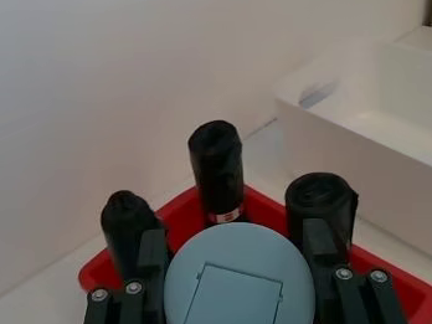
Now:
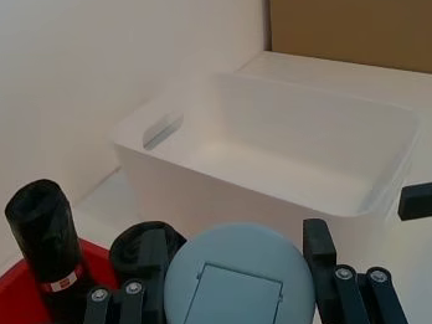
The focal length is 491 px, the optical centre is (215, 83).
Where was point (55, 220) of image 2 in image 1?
[230, 159]
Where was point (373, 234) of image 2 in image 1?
out of view
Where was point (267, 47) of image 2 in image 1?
[426, 22]
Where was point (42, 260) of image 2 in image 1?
[213, 192]
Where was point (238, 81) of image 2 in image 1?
[402, 51]
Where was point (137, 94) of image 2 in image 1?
[293, 55]
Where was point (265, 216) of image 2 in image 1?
[426, 188]
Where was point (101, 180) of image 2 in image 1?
[251, 132]
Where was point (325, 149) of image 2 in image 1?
out of view
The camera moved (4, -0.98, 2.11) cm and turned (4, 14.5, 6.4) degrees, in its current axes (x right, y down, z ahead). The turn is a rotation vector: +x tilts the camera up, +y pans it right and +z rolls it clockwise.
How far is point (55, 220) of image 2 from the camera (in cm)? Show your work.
Same point in image 1: (230, 159)
Lens distortion: small
With the camera's turn undone = (230, 159) rotated by (-4, -14.5, -6.4) degrees = (114, 202)
Parallax in x = 114 - 55 = 59 px
Pixels from centre = 114 - 215 = -101 px
Depth = (focal length · move right - pixels from centre · move ahead) / parallax = (491 · 4 - (-101) · 2.11) / 59 = (1964 - (-213.11)) / 59 = 2177.11 / 59 = 36.9 cm
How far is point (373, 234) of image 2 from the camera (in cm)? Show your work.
Same point in image 1: out of view, so can't triangulate
Estimated depth ≈ 42.3 cm
